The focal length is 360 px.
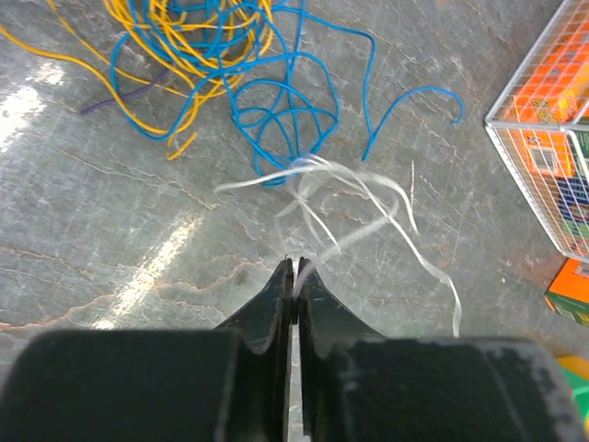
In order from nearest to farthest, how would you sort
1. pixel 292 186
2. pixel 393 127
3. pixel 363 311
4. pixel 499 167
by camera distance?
pixel 292 186, pixel 393 127, pixel 363 311, pixel 499 167

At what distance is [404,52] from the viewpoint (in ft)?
0.94

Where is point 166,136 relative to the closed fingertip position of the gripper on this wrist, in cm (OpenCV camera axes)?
(-7.7, -7.0, 6.4)

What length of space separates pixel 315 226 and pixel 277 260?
41mm

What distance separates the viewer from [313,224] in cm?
29.2

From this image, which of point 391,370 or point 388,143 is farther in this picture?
point 388,143

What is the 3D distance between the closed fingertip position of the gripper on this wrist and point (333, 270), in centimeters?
17.2

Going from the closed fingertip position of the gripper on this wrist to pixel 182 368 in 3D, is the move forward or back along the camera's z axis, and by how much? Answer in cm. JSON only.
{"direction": "back", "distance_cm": 11.8}

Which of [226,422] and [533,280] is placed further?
[533,280]

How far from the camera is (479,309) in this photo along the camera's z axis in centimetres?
46.2

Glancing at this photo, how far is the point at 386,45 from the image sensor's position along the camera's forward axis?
10.94 inches

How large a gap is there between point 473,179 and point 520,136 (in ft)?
0.19

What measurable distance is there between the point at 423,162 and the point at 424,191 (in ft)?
0.10

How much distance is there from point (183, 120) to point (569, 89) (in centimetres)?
33.1

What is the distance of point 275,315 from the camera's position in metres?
0.09

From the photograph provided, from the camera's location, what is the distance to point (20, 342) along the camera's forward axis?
21.0cm

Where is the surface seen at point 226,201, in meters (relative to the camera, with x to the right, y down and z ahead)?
(-0.051, -0.014, 0.250)

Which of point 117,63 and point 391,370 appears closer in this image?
point 391,370

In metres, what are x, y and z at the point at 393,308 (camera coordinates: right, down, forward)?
(0.097, 0.090, 0.373)

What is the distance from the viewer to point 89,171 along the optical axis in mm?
204

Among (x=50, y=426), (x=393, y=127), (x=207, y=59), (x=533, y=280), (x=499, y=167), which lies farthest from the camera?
(x=533, y=280)

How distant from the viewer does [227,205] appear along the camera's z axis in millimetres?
251

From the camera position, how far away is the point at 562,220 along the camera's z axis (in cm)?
44.4

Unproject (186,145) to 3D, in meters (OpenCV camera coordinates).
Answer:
(-0.071, -0.048, 0.226)

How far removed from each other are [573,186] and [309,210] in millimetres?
288

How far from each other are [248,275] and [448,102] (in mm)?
237

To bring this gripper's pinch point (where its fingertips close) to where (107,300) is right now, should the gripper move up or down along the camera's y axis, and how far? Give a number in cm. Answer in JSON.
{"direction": "down", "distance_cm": 3.1}
